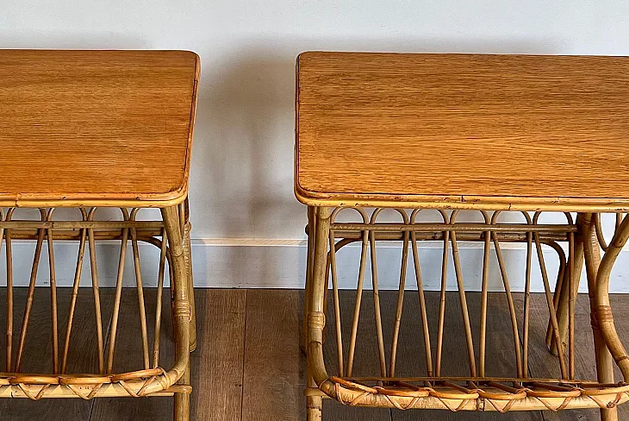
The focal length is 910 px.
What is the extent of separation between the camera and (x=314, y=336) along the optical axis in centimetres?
164

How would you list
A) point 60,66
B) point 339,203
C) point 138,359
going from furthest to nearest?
point 138,359, point 60,66, point 339,203

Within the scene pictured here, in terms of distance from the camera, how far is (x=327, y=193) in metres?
1.30

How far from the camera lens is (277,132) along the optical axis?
193cm

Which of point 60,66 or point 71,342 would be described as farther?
point 71,342

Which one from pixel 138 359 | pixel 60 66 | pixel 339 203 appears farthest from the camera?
pixel 138 359

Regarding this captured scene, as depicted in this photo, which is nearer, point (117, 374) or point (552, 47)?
point (117, 374)

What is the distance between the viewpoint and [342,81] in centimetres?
159

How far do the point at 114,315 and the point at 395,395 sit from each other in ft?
1.71

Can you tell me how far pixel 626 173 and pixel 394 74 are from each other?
44 centimetres

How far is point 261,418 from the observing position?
1810 millimetres

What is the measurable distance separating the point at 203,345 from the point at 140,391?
0.53 m

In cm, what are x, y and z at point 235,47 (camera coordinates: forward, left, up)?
(182, 16, 33)

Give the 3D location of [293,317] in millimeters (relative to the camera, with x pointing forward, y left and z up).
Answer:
(2074, 49, -245)

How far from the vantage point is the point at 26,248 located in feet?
6.84

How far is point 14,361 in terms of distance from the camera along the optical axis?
188cm

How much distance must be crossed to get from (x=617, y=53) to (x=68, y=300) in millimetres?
1309

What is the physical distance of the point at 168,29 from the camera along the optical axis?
1.80 m

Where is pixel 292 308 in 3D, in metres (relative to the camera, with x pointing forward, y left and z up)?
(2.10, 0.05, -0.23)

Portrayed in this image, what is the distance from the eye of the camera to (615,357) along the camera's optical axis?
165 cm

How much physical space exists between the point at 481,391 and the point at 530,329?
645mm

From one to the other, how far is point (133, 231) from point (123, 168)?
1.37 ft
